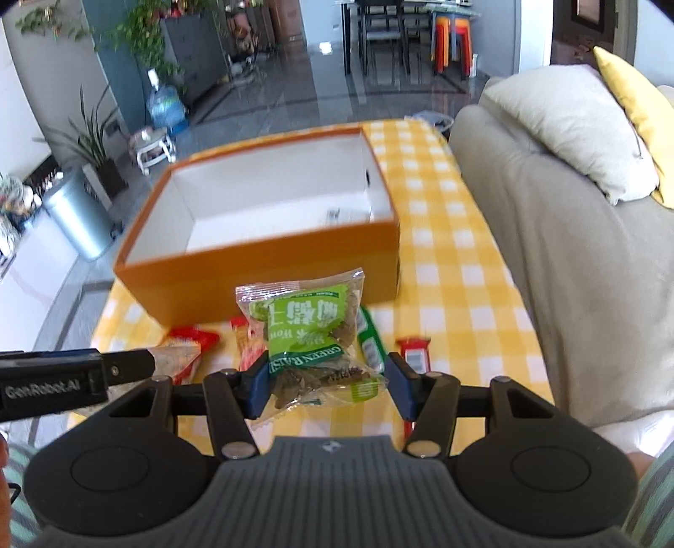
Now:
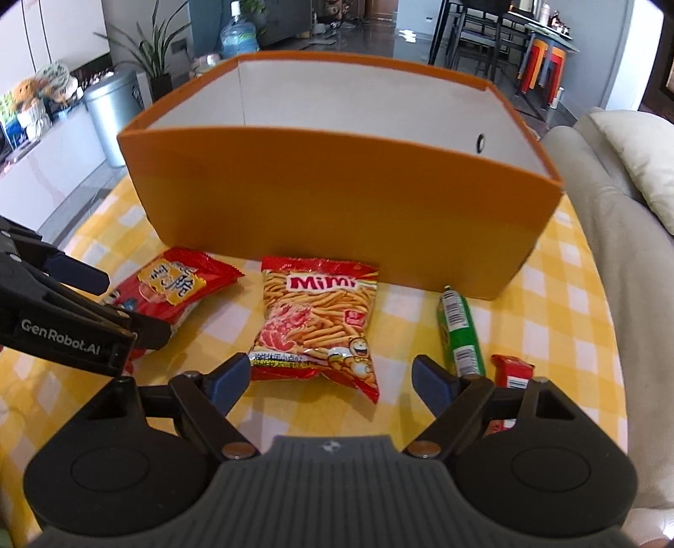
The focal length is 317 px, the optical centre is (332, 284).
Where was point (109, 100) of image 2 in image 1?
[67, 202]
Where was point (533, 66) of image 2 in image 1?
[442, 45]
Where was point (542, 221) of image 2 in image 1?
[395, 245]
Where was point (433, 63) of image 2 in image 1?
[348, 70]
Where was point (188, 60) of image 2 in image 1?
[125, 138]
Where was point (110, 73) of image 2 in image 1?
[59, 174]
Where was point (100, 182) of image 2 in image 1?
[81, 278]
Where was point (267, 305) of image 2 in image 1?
[240, 350]
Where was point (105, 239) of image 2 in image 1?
[121, 334]
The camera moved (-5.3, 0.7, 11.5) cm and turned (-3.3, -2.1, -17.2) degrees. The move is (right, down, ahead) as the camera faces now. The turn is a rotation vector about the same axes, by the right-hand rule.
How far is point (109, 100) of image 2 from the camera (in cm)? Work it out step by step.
In image 1: (67, 202)
Lens distortion: too large to triangulate
Estimated depth: about 84.6 cm
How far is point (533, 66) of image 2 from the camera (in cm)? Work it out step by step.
In image 1: (442, 45)
Lens distortion: too large to triangulate
Estimated depth: about 163.3 cm
